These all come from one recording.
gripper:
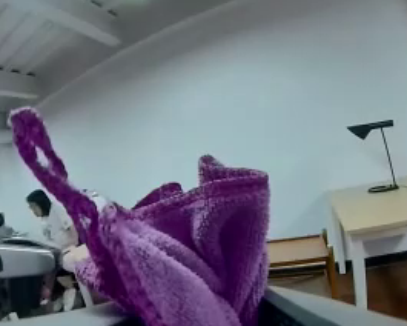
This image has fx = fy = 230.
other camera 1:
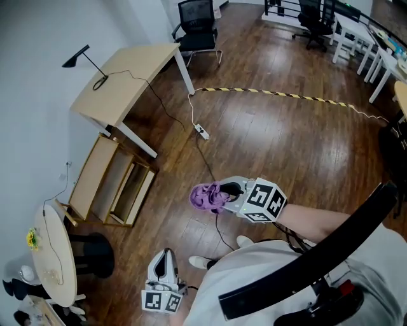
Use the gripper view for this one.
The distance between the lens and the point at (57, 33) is 6.9 feet.
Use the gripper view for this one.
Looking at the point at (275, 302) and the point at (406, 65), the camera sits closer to the point at (275, 302).
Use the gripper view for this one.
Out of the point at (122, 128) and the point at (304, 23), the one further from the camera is the point at (122, 128).
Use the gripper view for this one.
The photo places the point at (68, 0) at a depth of 5.3 feet.
